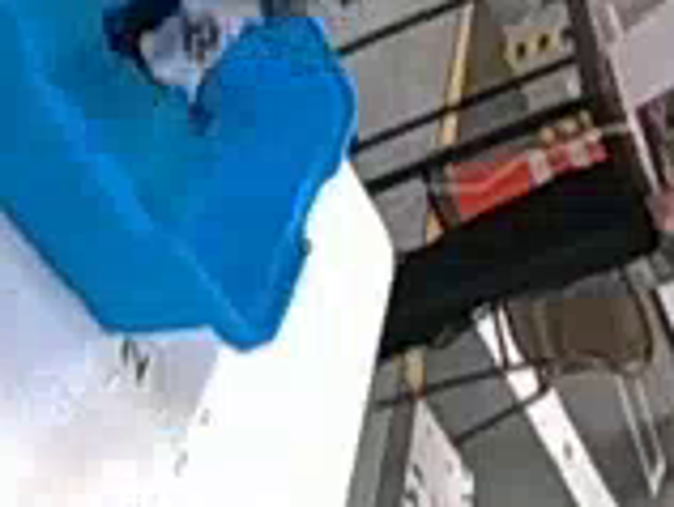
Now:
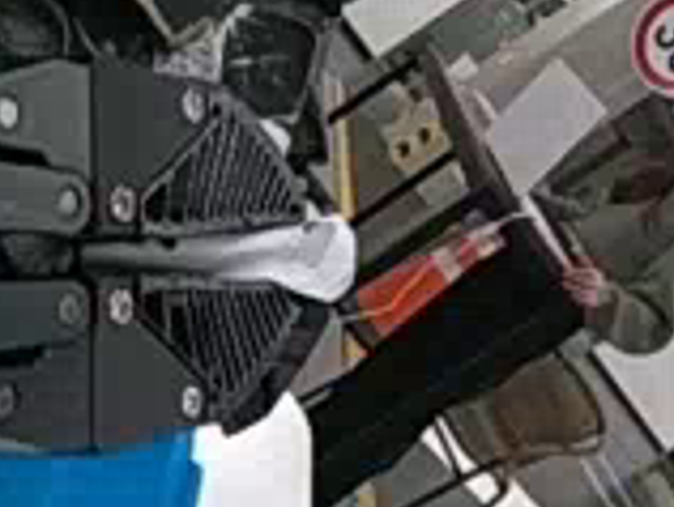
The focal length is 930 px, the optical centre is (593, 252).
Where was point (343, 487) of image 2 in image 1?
[399, 344]
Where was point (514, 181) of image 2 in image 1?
[625, 94]
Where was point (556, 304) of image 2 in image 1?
[635, 222]
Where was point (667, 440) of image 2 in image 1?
out of view
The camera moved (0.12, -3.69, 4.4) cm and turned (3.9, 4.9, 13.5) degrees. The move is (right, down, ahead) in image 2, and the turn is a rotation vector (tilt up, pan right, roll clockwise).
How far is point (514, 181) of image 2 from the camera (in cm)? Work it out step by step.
Same point in image 1: (625, 94)
Lens distortion: small
Corrected for the turn = (625, 94) rotated by (-3.9, -4.9, -13.5) degrees = (516, 164)
Shift in y = 164 - 181 = -17 px
Pixels from centre = 164 - 252 = -88 px
Depth = (focal length * move down - pixels from centre * move ahead) / shift = (930 * (-3.69) - (-88) * 4.4) / (-17) = (-3431.7 - (-387.2)) / (-17) = -3044.5 / (-17) = 179.1 cm
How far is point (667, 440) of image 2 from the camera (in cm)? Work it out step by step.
Same point in image 1: out of view, so can't triangulate
Depth ~ 747.1 cm
